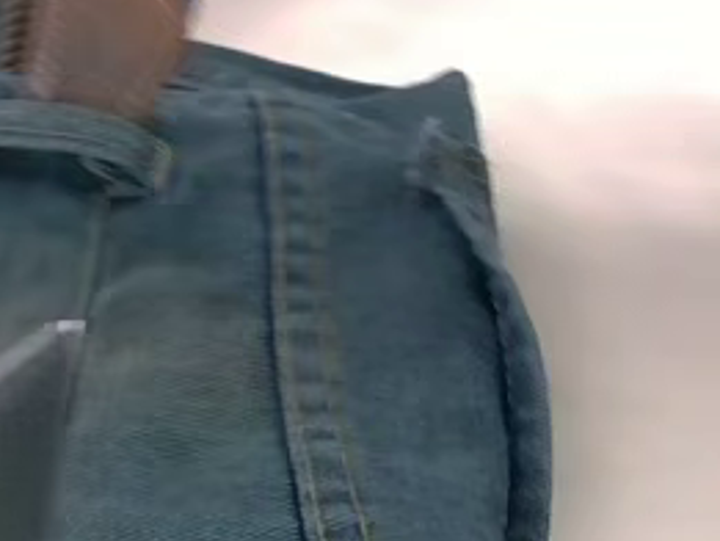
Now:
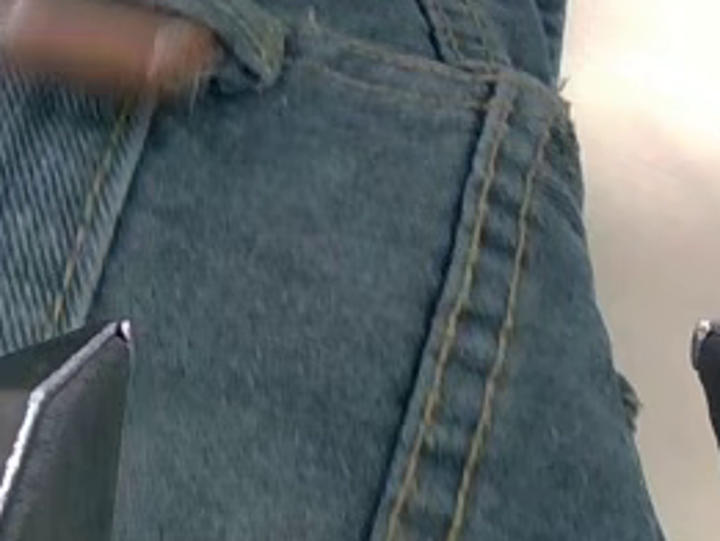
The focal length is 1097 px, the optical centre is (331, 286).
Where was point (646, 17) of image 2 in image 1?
[508, 113]
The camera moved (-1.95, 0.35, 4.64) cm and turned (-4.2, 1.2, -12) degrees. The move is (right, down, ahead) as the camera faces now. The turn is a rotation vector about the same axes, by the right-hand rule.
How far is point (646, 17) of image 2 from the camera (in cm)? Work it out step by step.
Same point in image 1: (508, 113)
Lens distortion: small
Without the rotation = (508, 113) rotated by (4.2, -1.2, 12) degrees = (528, 70)
Shift in x = 528 - 646 = -118 px
Pixels from centre = 528 - 331 = 197 px
Depth = (focal length * move right - pixels from centre * move ahead) / shift = (1097 * (-1.95) - 197 * 4.64) / (-118) = (-2139.15 - 914.08) / (-118) = -3053.23 / (-118) = 25.9 cm
